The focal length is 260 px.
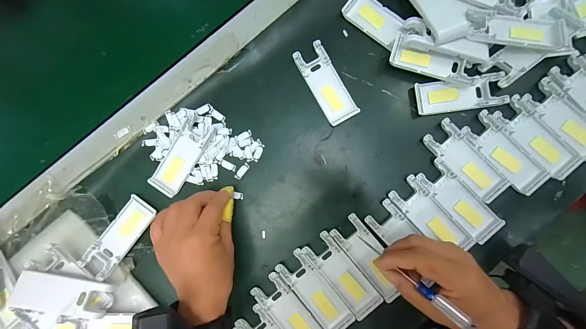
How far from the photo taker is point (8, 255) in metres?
0.333

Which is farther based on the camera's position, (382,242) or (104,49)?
(104,49)

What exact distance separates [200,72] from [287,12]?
0.138 meters

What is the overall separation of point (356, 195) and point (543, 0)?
0.332 m

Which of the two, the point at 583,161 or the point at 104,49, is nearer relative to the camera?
the point at 583,161

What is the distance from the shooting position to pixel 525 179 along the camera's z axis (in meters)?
0.304

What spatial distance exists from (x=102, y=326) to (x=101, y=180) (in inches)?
7.17

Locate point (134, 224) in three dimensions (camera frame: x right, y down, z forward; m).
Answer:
(-0.205, 0.078, 0.336)

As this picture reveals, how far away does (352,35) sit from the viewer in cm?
33.6

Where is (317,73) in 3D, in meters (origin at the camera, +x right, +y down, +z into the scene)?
(0.032, -0.117, 0.335)

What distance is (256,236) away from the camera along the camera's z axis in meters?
0.333

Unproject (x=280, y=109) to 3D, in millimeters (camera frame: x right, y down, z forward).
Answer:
(-16, -71, 338)

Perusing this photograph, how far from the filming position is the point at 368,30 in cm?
33.2

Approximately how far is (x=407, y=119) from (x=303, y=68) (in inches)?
5.79

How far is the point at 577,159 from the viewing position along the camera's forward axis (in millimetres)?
299

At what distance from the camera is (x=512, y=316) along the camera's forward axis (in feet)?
0.786

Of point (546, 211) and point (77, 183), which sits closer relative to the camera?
point (546, 211)

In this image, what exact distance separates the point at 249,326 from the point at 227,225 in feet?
0.430

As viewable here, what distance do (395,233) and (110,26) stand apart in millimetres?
1287

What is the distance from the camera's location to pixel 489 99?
0.311 m

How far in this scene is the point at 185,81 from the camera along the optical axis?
1.118 feet
